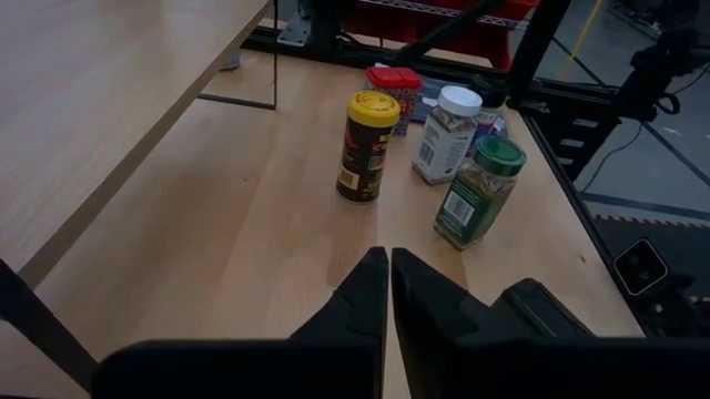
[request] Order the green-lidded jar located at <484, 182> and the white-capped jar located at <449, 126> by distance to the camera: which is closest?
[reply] The green-lidded jar.
